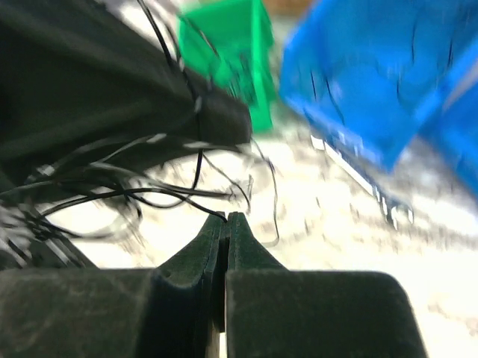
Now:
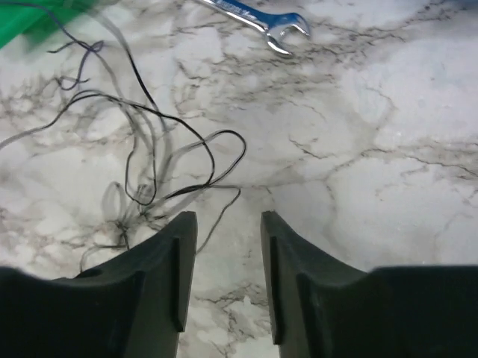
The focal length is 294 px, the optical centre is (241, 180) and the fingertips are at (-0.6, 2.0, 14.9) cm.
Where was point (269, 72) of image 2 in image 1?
[378, 230]
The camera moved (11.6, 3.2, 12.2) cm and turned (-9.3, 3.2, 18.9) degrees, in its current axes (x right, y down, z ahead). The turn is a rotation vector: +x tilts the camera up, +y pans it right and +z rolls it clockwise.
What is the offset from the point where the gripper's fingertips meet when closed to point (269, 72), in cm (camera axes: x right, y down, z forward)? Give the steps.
Same point in image 1: (378, 230)
Lens distortion: small
Corrected for the turn = (378, 230) rotated by (9.3, -3.2, -18.9) degrees = (359, 139)
Parallax in x = 359 - 269 = 90 px
Pixels from centre = 359 - 241 = 118 px
Depth = (focal length * move right - pixels from centre * move ahead) / parallax = (294 * 11.6 - 118 * 12.2) / 90 = (3410.4 - 1439.6) / 90 = 1970.8 / 90 = 21.9 cm
Right of the camera = (x - centre x) * depth / focal length = (269 - 241) * 21.9 / 294 = 2.1 cm
Down from the camera = (y - centre y) * depth / focal length = (72 - 180) * 21.9 / 294 = -8.0 cm
Offset = (right, down, depth) - fingertips = (2.1, -8.0, 21.9) - (-0.6, 2.0, 14.9) = (2.7, -10.0, 7.0) cm
Is that point where the fingertips would close? no
